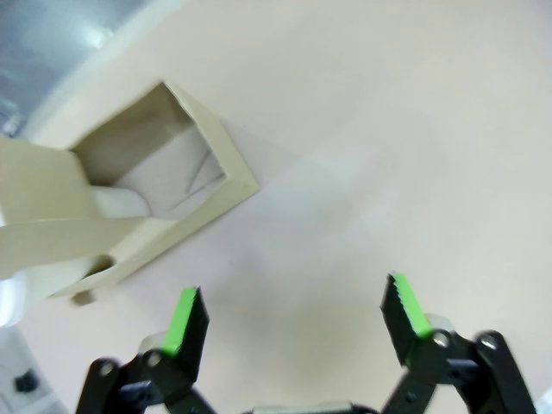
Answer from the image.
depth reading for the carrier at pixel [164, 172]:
28.4 cm
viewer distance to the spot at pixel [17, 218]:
11.2 cm
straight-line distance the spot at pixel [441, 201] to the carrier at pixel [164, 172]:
25.4 cm
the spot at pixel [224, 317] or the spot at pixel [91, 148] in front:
the spot at pixel [91, 148]
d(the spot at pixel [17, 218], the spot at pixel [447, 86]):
33.6 cm
